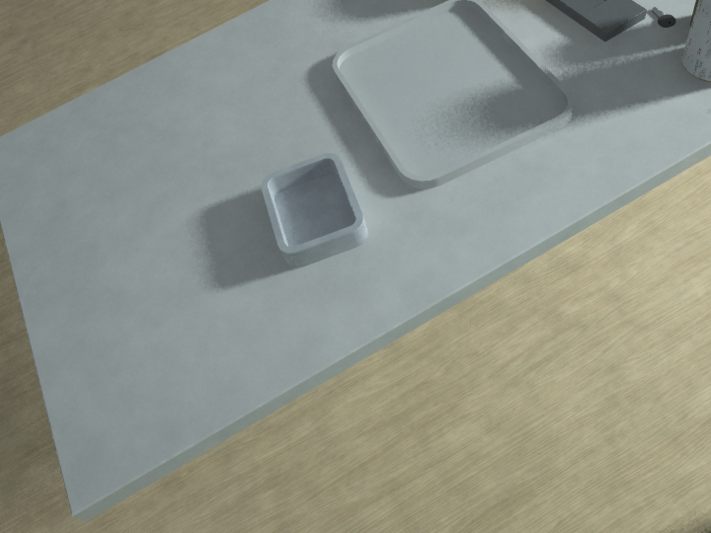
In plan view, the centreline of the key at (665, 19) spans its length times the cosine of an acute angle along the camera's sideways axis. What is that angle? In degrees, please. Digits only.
73
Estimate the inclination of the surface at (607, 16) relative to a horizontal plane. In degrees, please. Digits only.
0
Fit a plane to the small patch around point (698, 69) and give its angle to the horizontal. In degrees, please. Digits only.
90
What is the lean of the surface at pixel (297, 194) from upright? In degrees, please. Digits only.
90
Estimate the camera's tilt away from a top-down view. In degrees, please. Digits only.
33
